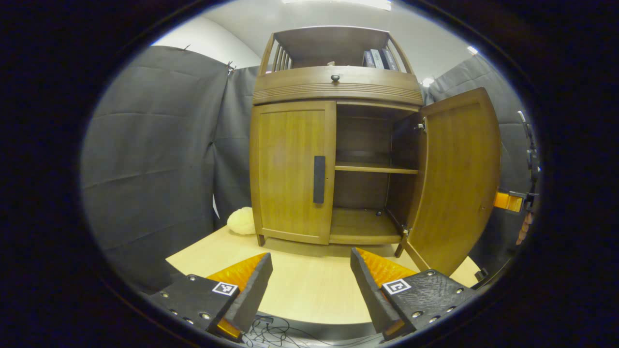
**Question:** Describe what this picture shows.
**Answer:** A wide-angle view over two gripper fingers shows a brown wooden cabinet with one door open, standing on a pale surface with dark curtains around it.

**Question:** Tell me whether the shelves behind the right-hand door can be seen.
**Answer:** Yes, they can be seen.

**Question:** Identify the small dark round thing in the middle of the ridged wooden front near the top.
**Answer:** It is a knob on the front of a drawer.

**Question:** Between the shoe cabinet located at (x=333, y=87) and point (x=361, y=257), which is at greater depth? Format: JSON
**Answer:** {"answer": "shoe cabinet located at (x=333, y=87)"}

